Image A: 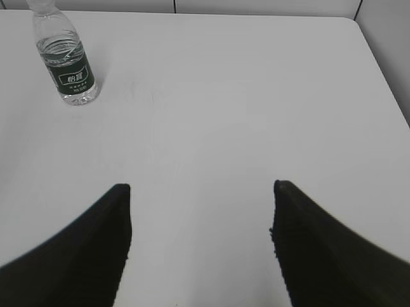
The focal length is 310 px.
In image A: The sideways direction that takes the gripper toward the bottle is left.
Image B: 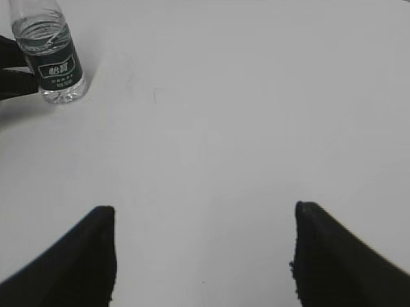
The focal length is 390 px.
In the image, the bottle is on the left.
